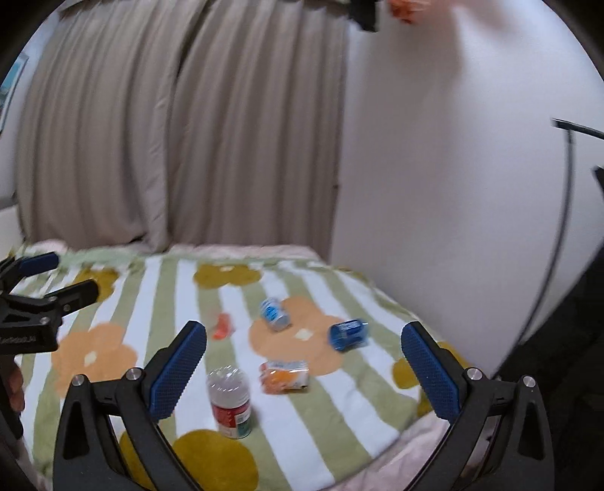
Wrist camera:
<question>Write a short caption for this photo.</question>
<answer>Robot gripper facing items on a bed</answer>
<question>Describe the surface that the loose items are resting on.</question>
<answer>They're on a bed covered with a green and white striped blanket with orange and yellow flowers.</answer>
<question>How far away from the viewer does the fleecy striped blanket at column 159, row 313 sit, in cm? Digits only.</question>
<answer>54.7</answer>
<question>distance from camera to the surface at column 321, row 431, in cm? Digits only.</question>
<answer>29.8</answer>
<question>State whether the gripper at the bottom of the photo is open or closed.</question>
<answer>It's open.</answer>
